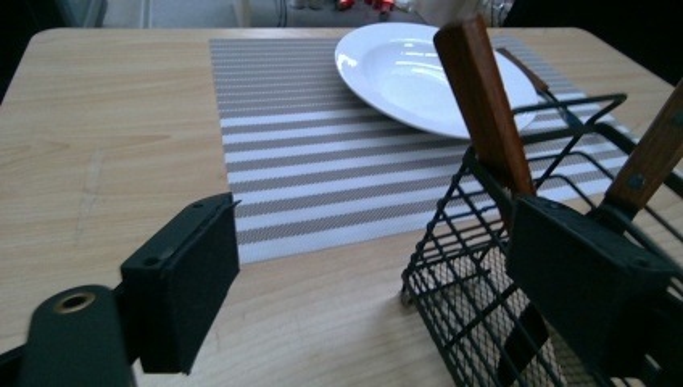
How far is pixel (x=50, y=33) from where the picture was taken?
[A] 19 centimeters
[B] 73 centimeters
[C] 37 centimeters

C

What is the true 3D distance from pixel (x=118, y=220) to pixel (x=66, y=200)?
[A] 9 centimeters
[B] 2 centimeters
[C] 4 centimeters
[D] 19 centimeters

C

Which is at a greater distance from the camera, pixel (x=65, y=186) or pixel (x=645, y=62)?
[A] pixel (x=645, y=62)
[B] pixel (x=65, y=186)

A

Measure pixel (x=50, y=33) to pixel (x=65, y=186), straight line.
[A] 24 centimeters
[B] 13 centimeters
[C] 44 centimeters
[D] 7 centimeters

A

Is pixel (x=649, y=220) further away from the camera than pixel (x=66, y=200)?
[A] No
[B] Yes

B

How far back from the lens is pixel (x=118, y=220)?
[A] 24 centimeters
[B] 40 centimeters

A

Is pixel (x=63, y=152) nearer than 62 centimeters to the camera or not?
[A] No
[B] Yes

B

